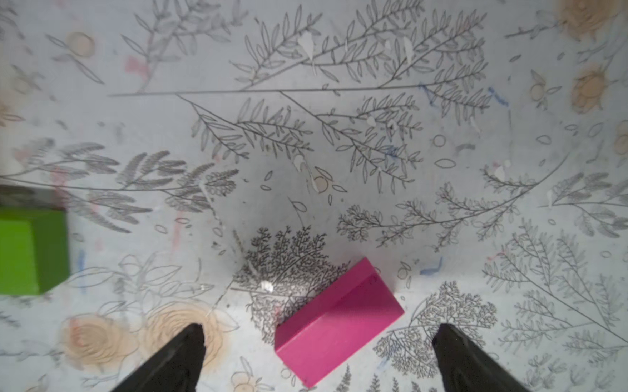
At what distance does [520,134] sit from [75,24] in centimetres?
20.1

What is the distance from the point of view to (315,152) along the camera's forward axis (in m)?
0.112

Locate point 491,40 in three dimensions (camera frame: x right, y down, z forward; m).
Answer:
(0.083, -0.068, 0.111)

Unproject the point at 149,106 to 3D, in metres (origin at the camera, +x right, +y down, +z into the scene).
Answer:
(-0.068, -0.034, 0.102)

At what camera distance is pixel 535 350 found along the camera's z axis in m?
0.148

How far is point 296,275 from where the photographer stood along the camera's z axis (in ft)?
0.401

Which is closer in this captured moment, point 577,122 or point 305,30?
point 305,30

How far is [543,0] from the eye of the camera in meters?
0.110

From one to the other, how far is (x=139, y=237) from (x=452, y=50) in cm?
16.4

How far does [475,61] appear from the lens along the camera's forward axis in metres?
0.112

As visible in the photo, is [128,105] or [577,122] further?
[577,122]

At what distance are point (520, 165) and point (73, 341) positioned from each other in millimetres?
237

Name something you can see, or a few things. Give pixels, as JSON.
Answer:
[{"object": "green block", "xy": [16, 249]}]

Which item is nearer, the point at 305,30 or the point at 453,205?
the point at 305,30

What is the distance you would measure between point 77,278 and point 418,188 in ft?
0.542

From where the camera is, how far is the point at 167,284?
0.381 ft

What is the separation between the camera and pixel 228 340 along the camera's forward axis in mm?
125

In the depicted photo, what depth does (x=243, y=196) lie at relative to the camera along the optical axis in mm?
112
